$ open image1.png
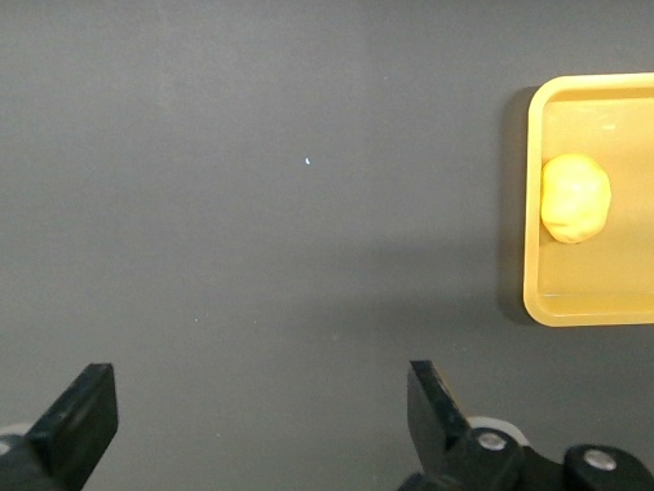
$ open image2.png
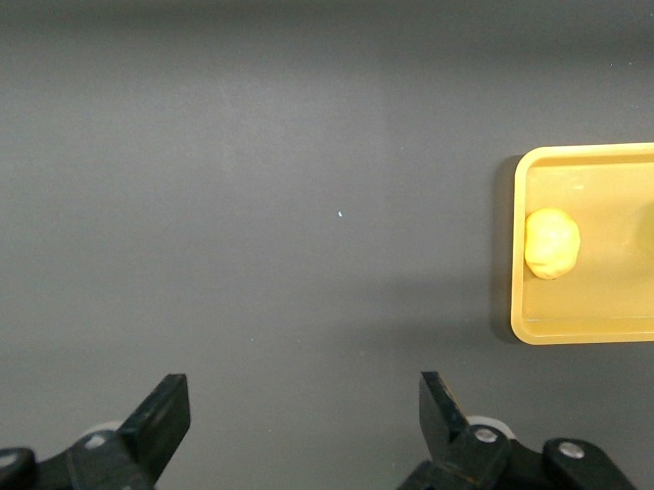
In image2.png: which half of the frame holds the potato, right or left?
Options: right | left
right
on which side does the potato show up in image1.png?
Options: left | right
right
